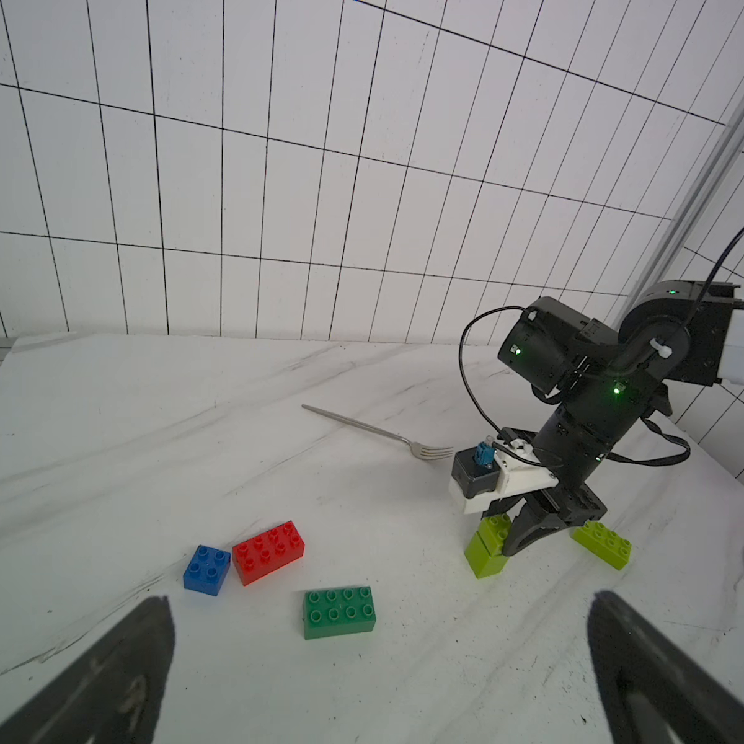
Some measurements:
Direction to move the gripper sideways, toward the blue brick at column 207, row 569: left.
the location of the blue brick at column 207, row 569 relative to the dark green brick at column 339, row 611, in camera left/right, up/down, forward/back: 0.117 metres left, 0.035 metres up and 0.001 metres back
